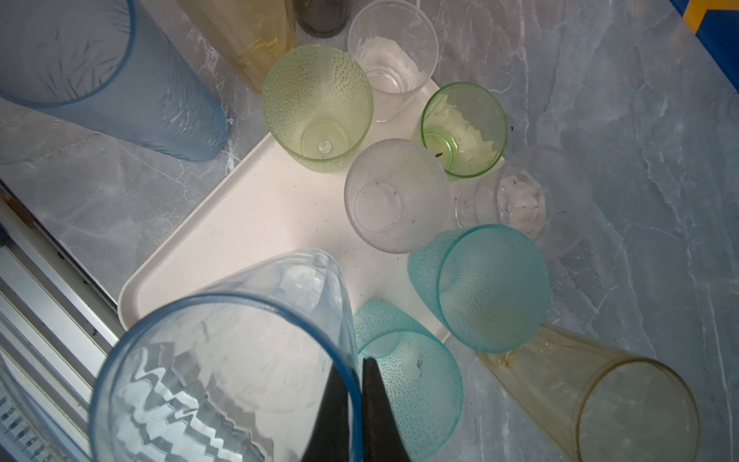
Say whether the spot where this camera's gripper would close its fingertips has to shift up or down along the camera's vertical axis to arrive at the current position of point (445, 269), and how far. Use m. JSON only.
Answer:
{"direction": "up", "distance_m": 0.022}

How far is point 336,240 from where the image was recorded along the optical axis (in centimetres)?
27.7

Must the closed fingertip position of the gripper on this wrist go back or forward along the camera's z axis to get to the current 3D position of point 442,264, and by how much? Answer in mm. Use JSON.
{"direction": "forward", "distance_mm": 74}

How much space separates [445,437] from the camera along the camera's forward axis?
0.166 m

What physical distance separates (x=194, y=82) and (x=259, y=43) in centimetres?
5.9

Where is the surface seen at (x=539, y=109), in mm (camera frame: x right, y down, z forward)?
(211, -126, 306)

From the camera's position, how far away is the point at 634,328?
0.311m

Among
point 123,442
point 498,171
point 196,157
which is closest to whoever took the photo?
point 123,442

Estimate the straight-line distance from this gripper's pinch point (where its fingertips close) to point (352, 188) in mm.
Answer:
115

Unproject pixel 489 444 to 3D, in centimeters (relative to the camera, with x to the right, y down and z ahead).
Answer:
(14.4, 23.2, 28.9)

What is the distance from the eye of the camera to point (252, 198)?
26.9 cm

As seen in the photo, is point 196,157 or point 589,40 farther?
point 589,40

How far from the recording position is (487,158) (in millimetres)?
222

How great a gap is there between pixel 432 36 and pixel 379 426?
24.5cm

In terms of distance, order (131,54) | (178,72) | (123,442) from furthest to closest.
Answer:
1. (178,72)
2. (131,54)
3. (123,442)

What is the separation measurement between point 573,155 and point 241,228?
15.27 inches

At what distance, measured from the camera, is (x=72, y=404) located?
9.98 inches

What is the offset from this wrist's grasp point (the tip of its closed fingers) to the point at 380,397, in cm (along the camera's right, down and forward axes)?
(0.7, -0.4, -2.1)

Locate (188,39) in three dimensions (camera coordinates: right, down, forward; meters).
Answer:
(-0.180, -0.180, 0.271)

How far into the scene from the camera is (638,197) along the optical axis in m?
0.316

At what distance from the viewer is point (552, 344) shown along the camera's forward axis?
195 millimetres

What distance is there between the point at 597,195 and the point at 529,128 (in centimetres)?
11.3

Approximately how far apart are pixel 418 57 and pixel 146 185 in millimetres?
292

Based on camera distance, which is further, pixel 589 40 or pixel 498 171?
pixel 589 40

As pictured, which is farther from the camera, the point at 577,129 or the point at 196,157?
the point at 577,129

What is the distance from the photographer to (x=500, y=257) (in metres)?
0.174

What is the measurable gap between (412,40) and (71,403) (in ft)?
1.503
